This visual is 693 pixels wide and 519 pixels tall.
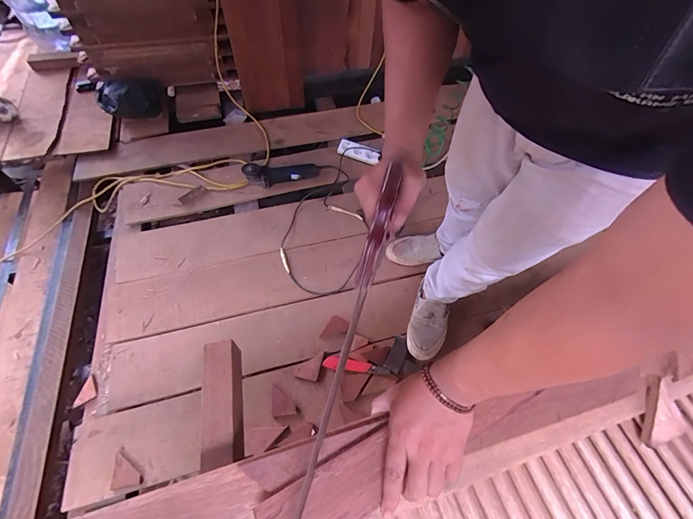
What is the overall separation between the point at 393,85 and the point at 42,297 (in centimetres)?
146.9

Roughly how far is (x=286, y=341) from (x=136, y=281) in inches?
20.14

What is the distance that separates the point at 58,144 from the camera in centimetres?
129.7

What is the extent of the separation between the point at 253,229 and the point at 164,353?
1.569 feet

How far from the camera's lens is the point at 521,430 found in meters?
0.425

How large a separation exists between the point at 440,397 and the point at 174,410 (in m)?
0.767

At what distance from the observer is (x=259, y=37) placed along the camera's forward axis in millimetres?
1225

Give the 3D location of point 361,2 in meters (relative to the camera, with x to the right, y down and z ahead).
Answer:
(0.058, -0.991, 1.308)

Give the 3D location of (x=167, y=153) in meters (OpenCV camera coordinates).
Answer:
(-0.718, -0.426, 1.361)

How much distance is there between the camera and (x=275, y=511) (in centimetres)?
36.1

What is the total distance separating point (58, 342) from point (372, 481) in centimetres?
110.6

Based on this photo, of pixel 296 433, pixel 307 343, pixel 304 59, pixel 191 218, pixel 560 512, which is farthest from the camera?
pixel 304 59

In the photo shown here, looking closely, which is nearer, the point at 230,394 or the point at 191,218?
the point at 230,394

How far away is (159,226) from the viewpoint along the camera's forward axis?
1.183 metres

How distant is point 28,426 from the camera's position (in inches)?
34.63

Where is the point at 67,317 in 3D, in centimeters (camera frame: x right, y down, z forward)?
(-87.2, 18.3, 106.2)

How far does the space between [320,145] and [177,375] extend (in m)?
1.020

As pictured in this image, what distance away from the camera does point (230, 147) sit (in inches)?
55.58

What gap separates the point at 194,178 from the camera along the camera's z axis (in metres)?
1.289

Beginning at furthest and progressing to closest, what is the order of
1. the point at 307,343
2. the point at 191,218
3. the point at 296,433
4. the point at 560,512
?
the point at 191,218 > the point at 307,343 > the point at 296,433 > the point at 560,512

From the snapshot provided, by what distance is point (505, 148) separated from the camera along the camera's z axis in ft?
1.912

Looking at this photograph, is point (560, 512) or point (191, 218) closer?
point (560, 512)

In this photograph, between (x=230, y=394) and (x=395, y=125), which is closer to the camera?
(x=395, y=125)
